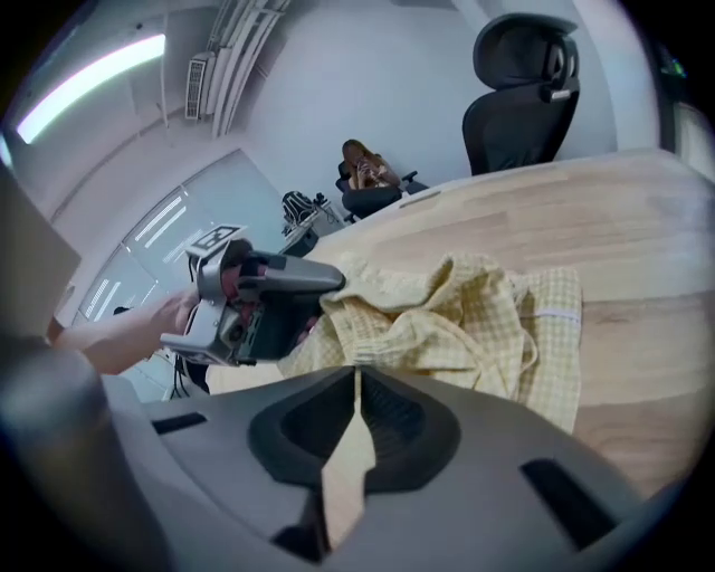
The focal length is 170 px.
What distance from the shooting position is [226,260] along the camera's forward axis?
0.138 meters

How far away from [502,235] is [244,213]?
2.712 meters

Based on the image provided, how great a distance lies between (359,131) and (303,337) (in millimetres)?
1928

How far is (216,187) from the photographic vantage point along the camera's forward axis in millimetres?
1710

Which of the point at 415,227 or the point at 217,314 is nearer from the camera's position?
the point at 217,314

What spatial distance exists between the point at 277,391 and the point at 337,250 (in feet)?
1.398

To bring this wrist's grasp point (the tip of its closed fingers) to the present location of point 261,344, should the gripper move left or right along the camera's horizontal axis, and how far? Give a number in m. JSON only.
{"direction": "left", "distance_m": 0.087}

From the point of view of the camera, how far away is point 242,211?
198.8cm

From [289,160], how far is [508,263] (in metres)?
2.553

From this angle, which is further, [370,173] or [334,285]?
[370,173]

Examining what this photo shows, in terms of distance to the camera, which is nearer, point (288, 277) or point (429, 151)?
point (288, 277)

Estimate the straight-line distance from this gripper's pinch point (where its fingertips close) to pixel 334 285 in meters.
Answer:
0.077

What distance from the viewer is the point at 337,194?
1961mm

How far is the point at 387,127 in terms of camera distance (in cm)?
120.6

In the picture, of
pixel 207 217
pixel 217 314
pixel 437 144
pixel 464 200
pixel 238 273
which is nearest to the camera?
pixel 217 314

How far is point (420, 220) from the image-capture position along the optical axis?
0.303 metres

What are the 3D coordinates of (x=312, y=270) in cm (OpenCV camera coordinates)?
(-4.4, -1.2, 15.8)

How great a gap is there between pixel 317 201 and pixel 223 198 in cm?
134.7

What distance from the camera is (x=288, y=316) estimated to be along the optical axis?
164 millimetres

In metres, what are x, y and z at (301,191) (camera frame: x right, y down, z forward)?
(-0.803, -1.289, 2.132)

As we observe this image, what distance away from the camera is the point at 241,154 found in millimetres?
1875

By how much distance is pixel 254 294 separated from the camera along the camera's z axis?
0.148 metres

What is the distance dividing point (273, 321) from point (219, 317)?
50mm

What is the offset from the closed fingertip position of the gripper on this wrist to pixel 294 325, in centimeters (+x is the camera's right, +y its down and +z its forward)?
(-6.0, -0.9, 6.1)

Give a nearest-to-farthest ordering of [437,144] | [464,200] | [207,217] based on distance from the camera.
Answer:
[464,200]
[437,144]
[207,217]

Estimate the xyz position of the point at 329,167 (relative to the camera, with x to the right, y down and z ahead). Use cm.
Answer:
(-34.3, -136.2, 173.0)
